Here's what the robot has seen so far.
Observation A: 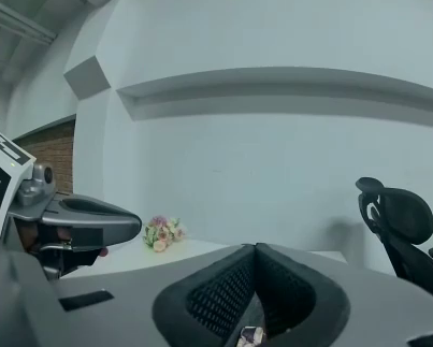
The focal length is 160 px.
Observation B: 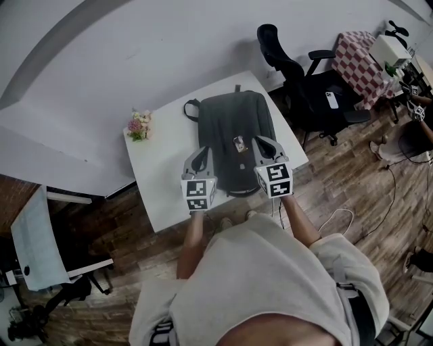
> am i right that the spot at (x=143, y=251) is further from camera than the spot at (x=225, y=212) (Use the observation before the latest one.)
nope
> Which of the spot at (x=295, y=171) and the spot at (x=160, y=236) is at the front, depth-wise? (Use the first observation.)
the spot at (x=160, y=236)
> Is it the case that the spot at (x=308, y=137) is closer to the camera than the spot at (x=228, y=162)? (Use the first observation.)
yep
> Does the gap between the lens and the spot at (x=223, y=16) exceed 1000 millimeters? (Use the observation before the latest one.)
nope
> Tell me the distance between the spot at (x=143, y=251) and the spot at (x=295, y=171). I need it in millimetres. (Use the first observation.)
about 704 millimeters
